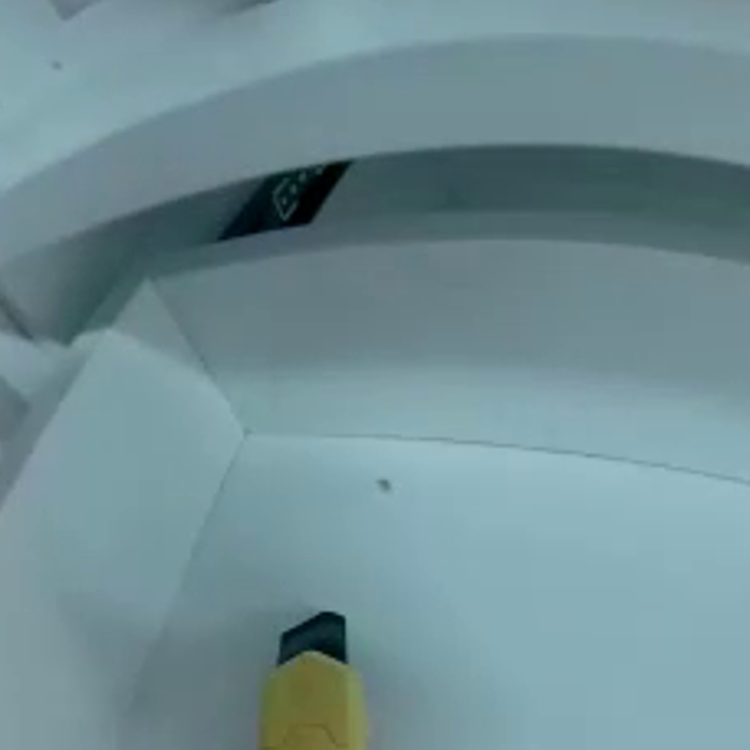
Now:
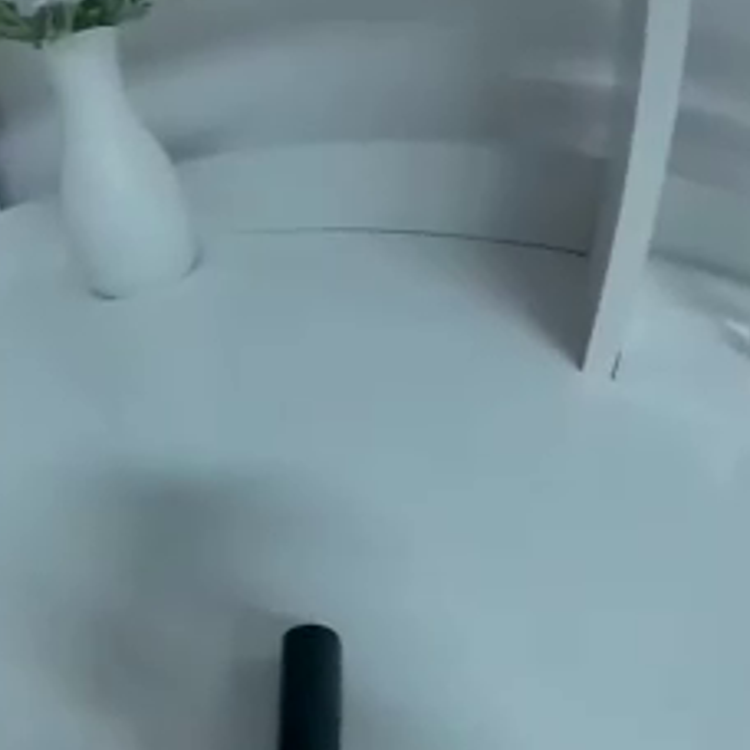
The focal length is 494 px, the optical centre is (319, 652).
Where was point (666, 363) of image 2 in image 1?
out of view
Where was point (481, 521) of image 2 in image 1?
out of view
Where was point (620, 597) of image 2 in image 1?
out of view
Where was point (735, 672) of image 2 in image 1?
out of view
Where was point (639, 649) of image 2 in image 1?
out of view
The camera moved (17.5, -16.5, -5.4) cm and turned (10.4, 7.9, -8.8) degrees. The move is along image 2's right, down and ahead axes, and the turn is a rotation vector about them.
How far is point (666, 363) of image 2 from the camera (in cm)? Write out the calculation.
Match in image 1: out of view, so can't triangulate
Depth ~ 20.4 cm
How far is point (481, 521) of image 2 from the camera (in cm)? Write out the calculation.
Match in image 1: out of view, so can't triangulate
Depth ~ 16.6 cm
